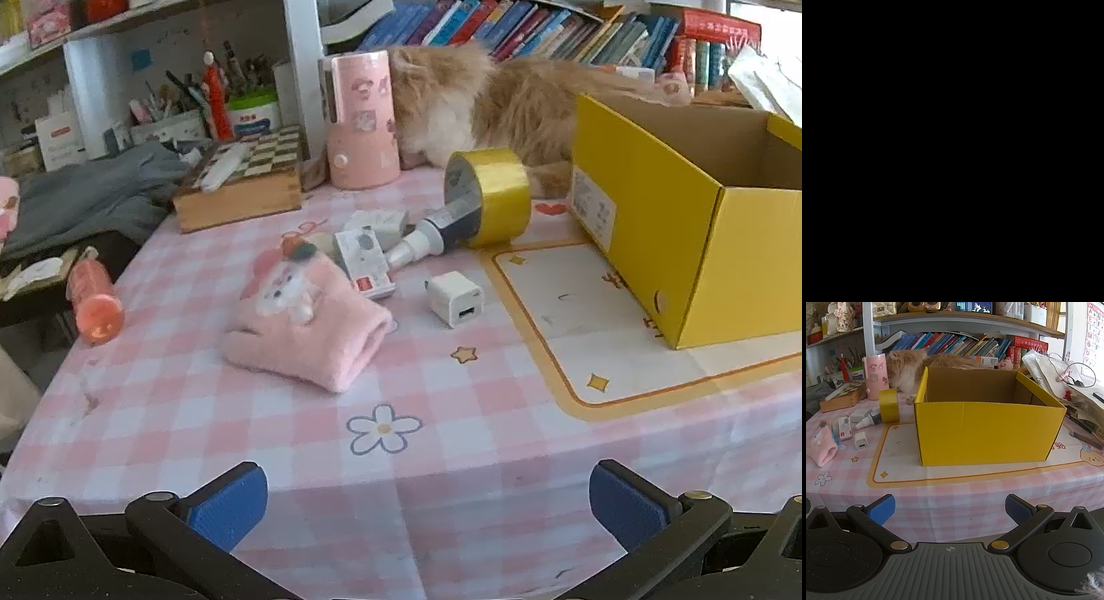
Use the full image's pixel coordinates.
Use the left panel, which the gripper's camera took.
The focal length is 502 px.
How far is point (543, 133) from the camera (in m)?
0.518
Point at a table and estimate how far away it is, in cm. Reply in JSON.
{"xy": [267, 418], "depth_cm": 27.5}
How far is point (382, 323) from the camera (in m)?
0.302
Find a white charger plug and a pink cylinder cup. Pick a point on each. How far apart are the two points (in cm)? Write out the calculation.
White charger plug: pixel (456, 299), depth ≈ 32.3 cm
Pink cylinder cup: pixel (360, 117), depth ≈ 51.2 cm
Offset across the image ≈ 24.1 cm
Depth offset = 51.2 - 32.3 = 18.9 cm
Total distance = sqrt(offset across the image^2 + depth offset^2) = sqrt(24.1^2 + 18.9^2) = 30.6 cm
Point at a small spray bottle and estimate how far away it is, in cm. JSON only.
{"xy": [427, 236], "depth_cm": 39.9}
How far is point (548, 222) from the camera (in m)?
0.462
